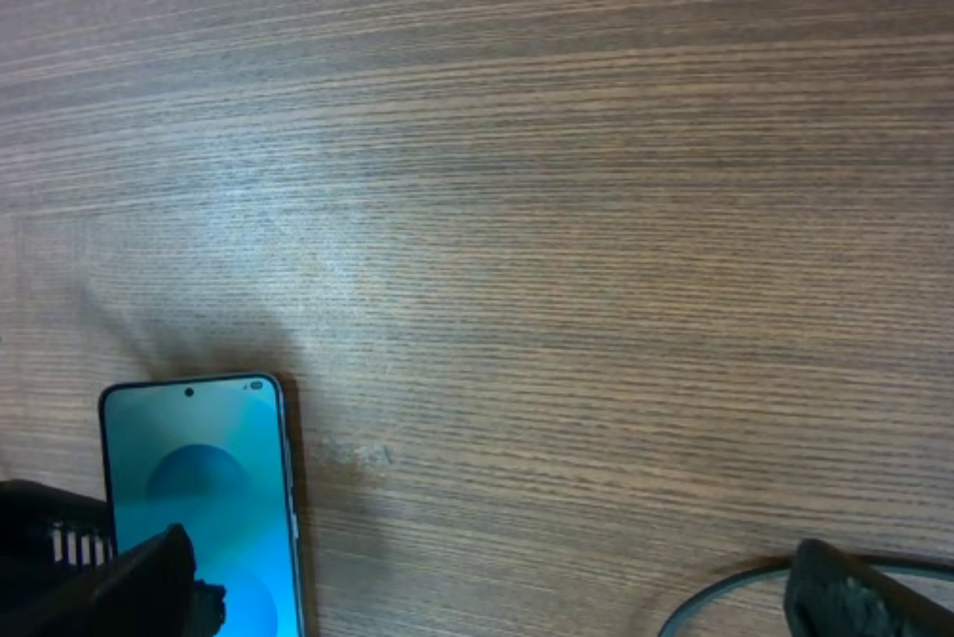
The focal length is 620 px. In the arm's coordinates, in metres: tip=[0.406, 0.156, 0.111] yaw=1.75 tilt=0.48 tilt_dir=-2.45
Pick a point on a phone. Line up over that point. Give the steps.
Phone: at (196, 453)
Where the gripper would land: (582, 439)
Error right in the image ≈ -0.144 m
Error up in the image ≈ -0.010 m
Image right, in the arm's axes = (cos(yaw), sin(yaw)) = (cos(1.75), sin(1.75)) = (-0.178, 0.984)
Image up, in the arm's axes = (-sin(yaw), cos(yaw)) = (-0.984, -0.178)
Move = error right · image right + error up · image up = -0.144 · (-0.178, 0.984) + (-0.010) · (-0.984, -0.178) = (0.035, -0.140) m
New position = tip + move = (0.406, 0.156) + (0.035, -0.140) = (0.441, 0.016) m
Length of the move = √(0.035² + (-0.140)²) = 0.144 m
Lined up to begin with (within 0.02 m)? 0.144 ≥ 0.02, so no
